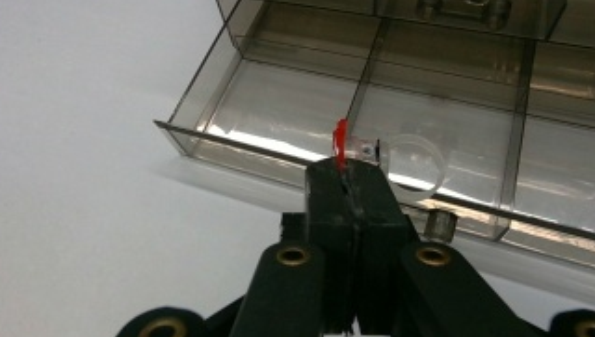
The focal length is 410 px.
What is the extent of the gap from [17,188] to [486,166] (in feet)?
0.756

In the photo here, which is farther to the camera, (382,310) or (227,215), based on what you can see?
(227,215)

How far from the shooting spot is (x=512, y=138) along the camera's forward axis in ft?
0.601

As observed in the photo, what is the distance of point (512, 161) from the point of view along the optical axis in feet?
0.582

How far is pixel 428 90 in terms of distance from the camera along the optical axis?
0.669 ft

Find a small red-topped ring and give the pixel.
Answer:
(357,148)

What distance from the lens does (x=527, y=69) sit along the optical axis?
0.199 m

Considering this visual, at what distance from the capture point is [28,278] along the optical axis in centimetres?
18.3

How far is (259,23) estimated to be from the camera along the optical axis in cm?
23.8

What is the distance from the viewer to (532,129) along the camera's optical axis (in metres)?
0.185

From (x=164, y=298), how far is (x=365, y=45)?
16.4cm

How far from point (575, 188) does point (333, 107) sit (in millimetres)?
114

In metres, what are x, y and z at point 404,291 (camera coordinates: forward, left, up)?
(0.066, -0.018, -0.020)

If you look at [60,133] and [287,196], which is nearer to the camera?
[287,196]

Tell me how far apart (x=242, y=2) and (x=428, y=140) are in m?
0.119

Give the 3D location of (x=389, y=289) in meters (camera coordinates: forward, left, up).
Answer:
(0.073, -0.017, -0.022)

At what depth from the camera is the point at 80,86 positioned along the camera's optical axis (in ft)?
0.790

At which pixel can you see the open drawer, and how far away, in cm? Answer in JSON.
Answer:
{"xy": [285, 107], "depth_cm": 21.1}

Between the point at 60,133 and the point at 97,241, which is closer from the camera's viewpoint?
the point at 97,241
